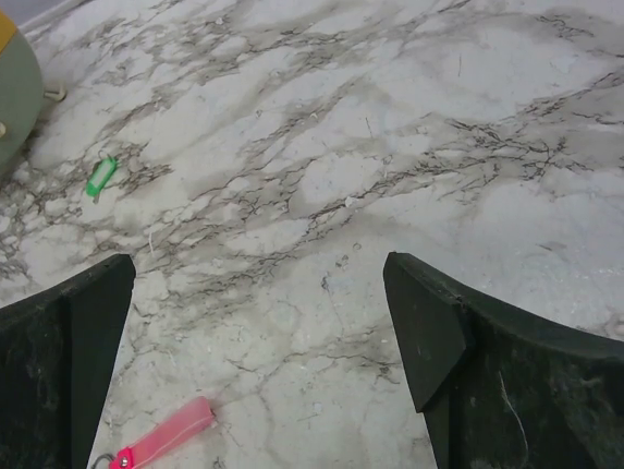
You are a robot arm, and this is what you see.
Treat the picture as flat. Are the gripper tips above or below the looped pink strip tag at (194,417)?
Above.

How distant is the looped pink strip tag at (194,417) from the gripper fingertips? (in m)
Around 0.213 m.

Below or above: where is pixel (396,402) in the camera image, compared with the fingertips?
Below.

